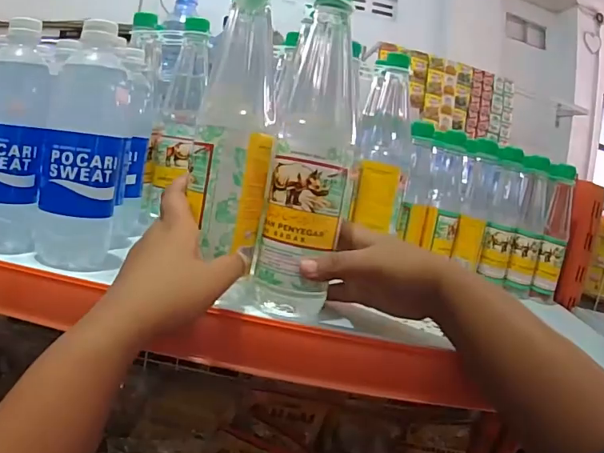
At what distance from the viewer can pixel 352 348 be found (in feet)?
1.190

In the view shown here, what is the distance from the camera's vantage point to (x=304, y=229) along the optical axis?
35.7cm

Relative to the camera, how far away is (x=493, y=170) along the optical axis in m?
0.617

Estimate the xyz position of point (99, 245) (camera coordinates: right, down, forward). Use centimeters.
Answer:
(-16.3, 1.5, 37.2)

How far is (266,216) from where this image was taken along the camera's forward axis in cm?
37.3

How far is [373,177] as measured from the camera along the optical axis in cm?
57.5

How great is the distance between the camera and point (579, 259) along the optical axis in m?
0.692

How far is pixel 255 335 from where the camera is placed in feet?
1.155

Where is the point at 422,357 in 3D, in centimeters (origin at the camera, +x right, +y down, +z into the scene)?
(9.8, 9.8, 36.8)

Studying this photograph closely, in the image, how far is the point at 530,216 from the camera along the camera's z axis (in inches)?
24.54

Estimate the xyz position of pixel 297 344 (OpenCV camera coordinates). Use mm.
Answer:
(-1, 86, 357)

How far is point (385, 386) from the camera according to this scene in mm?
370
